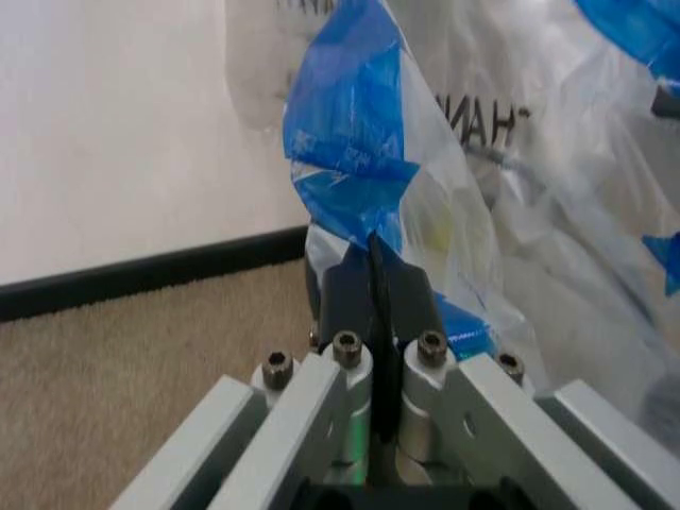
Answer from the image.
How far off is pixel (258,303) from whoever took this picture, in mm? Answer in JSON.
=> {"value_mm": 545}
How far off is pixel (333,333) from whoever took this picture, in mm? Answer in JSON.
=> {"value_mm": 97}
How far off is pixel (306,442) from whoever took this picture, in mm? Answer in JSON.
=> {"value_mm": 66}
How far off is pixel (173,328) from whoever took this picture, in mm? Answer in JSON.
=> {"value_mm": 510}
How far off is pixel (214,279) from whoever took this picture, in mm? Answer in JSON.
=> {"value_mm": 557}
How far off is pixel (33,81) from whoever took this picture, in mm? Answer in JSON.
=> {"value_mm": 345}
